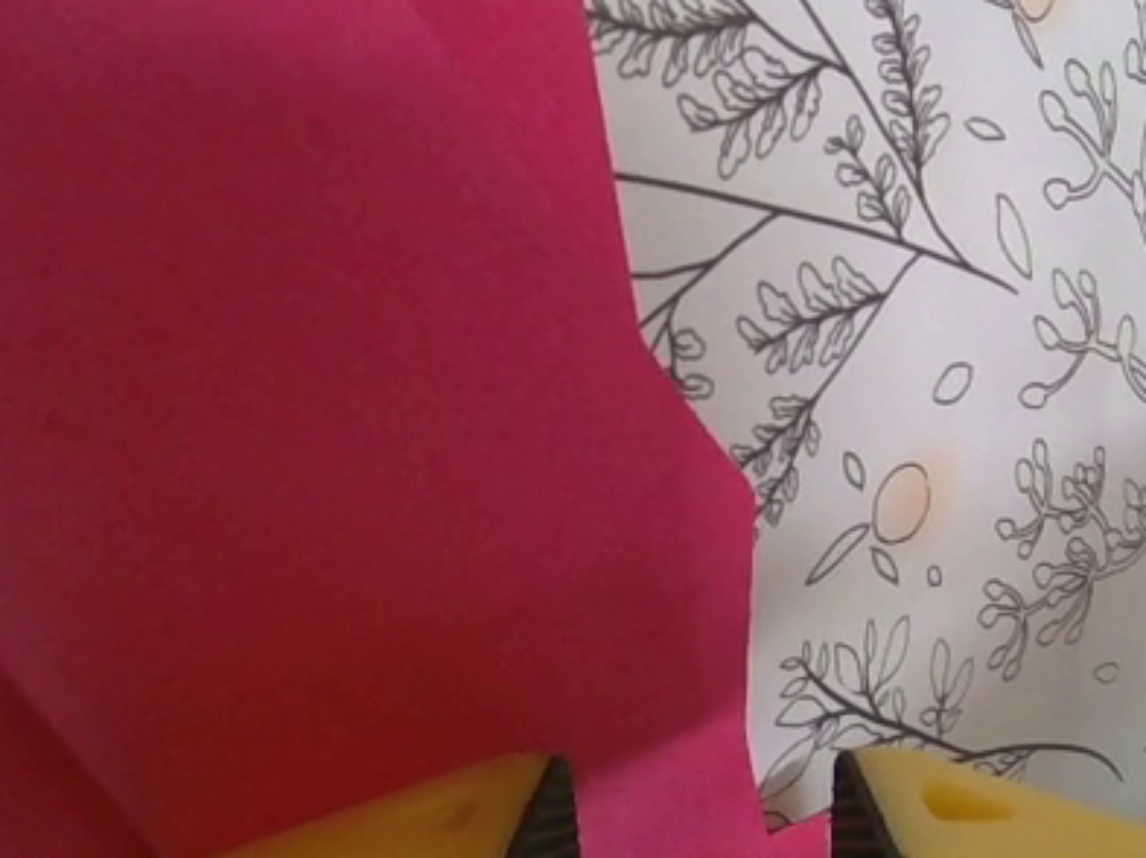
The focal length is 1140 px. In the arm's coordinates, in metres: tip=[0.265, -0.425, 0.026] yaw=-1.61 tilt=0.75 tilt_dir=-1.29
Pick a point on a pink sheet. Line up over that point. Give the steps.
Pink sheet: at (188, 313)
Where the gripper would land: (657, 768)
Gap right in the image ≈ -0.035 m
Gap up in the image ≈ 0.045 m
Image right, in the arm's axes = (cos(yaw), sin(yaw)) = (cos(-1.61), sin(-1.61)) = (-0.039, -0.999)
Image up, in the arm's axes = (-sin(yaw), cos(yaw)) = (0.999, -0.039)
Move = gap right · image right + gap up · image up = -0.035 · (-0.039, -0.999) + 0.045 · (0.999, -0.039) = (0.046, 0.033) m
Target = tip + move = (0.265, -0.425) + (0.046, 0.033) = (0.311, -0.392) m
Length of the move = √(0.046² + 0.033²) = 0.057 m
Lined up before the move (within 0.02 m)? 0.057 ≥ 0.02, so no
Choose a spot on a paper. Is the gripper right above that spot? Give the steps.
Paper: at (1100, 59)
Where the gripper would land: (657, 768)
Gap right in the image ≈ 0.067 m
Gap up in the image ≈ 0.060 m
Image right, in the arm's axes = (cos(yaw), sin(yaw)) = (cos(-1.61), sin(-1.61)) = (-0.039, -0.999)
Image up, in the arm's axes = (-sin(yaw), cos(yaw)) = (0.999, -0.039)
Move = gap right · image right + gap up · image up = 0.067 · (-0.039, -0.999) + 0.060 · (0.999, -0.039) = (0.057, -0.069) m
Target = tip + move = (0.265, -0.425) + (0.057, -0.069) = (0.322, -0.494) m
Length of the move = √(0.057² + (-0.069)²) = 0.089 m
Lined up (within 0.02 m)? 0.089 ≥ 0.02, so no
